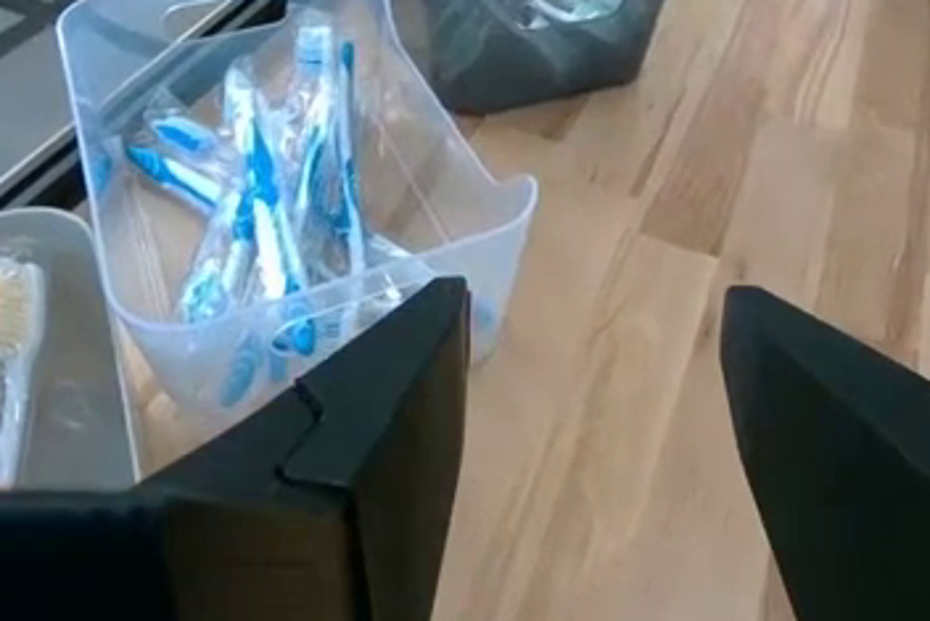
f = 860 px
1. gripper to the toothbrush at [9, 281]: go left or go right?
Left, judging by the image.
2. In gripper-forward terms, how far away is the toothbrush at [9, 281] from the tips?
The toothbrush at [9, 281]: 132 millimetres.
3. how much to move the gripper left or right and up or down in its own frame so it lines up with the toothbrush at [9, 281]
You'd move 164 millimetres to the left and 58 millimetres down.
